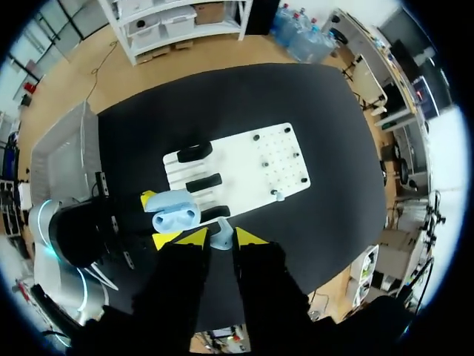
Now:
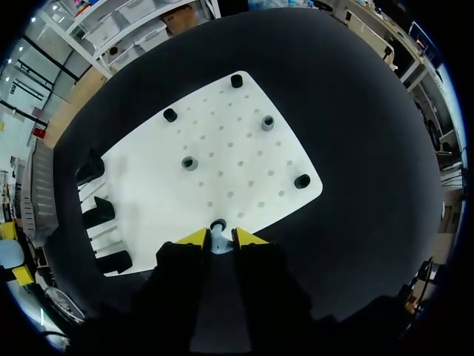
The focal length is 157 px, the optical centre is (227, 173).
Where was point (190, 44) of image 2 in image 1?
[259, 85]
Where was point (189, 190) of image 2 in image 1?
[262, 176]
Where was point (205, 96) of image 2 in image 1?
[272, 132]
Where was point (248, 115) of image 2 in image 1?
[288, 148]
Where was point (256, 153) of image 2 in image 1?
[289, 166]
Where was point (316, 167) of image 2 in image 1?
[309, 176]
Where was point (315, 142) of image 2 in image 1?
[310, 165]
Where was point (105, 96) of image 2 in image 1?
[187, 93]
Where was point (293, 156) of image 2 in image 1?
[302, 170]
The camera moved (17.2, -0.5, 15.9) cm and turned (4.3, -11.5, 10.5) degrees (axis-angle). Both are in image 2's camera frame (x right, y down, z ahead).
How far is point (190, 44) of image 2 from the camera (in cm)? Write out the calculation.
In image 1: (259, 85)
Lens distortion: too large to triangulate
Estimated depth ≈ 18.8 cm
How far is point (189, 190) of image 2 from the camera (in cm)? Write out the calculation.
In image 1: (262, 176)
Lens distortion: small
Without the rotation = (262, 176) rotated by (-4.3, 11.5, -10.5) degrees = (298, 178)
Parallax in x = 298 - 189 = 109 px
Pixels from centre = 298 - 227 = 71 px
Depth = (focal length × move right - pixels from centre × move ahead) / parallax = (157 × 17.2 - 71 × 15.9) / 109 = (2700.4 - 1128.9) / 109 = 1571.5 / 109 = 14.4 cm
